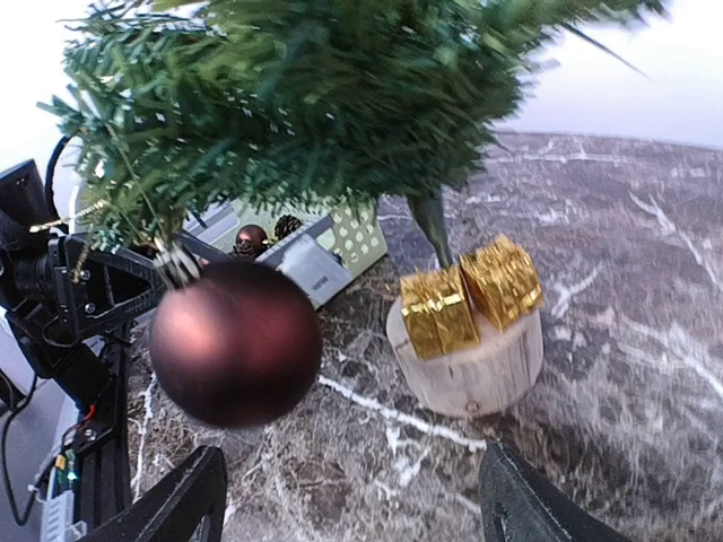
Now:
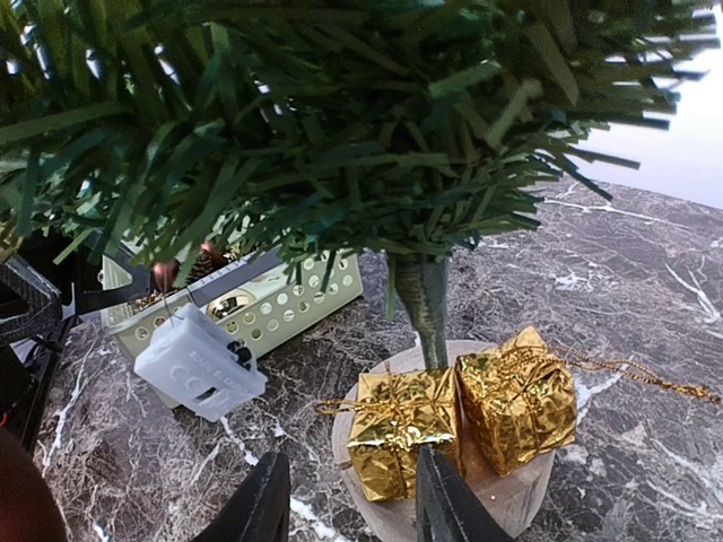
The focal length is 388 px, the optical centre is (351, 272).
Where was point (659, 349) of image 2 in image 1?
[623, 258]
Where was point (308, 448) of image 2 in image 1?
[367, 363]
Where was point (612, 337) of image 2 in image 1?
[586, 254]
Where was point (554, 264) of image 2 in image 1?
[538, 208]
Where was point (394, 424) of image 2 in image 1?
[428, 297]
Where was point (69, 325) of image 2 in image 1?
[128, 327]
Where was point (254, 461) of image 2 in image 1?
[327, 381]
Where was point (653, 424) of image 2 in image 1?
[620, 308]
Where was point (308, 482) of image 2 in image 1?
[371, 385]
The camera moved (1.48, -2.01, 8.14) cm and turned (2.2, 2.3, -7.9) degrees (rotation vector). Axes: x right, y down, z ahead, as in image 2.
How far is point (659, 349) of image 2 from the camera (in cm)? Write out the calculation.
Match in image 1: (623, 258)
Lens distortion: too large to triangulate
Depth by eye: about 18.7 cm
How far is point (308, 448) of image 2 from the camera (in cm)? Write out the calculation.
Match in image 1: (367, 363)
Lens distortion: too large to triangulate
Depth by eye: about 20.6 cm
